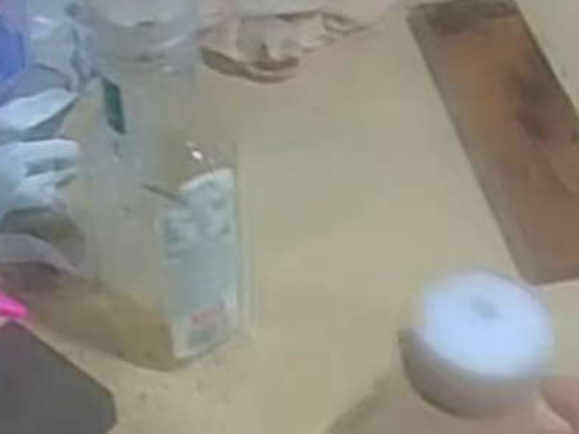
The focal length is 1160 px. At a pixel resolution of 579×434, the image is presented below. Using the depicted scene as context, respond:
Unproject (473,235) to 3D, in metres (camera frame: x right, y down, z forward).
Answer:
(0.096, 0.010, 0.617)

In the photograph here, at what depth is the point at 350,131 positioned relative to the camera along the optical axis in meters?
0.668

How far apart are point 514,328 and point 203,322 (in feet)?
0.798

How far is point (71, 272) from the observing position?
609 millimetres

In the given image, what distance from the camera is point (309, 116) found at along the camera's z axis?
2.205 feet

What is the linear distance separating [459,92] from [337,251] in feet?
0.459

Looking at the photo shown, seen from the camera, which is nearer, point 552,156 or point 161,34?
point 161,34

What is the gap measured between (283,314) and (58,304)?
0.119m

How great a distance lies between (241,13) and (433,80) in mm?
124

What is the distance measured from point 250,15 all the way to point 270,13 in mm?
19

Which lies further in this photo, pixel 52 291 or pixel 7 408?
pixel 52 291

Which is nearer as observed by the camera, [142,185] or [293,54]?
[142,185]

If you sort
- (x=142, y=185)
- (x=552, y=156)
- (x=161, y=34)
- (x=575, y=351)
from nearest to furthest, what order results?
(x=161, y=34) < (x=142, y=185) < (x=575, y=351) < (x=552, y=156)

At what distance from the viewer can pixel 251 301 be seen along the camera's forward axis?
582mm

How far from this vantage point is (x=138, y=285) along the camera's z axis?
535mm

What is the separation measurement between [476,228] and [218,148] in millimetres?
182

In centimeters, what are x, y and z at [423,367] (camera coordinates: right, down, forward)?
(3.7, 4.2, 32.9)

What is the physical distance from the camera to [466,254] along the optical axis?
61.0cm

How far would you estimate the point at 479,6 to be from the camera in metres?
0.730

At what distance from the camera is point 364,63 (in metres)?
0.708

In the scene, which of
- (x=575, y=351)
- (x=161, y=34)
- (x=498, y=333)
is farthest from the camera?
(x=575, y=351)

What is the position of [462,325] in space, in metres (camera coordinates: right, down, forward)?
(0.047, 0.030, 0.327)

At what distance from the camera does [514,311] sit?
1.075 feet
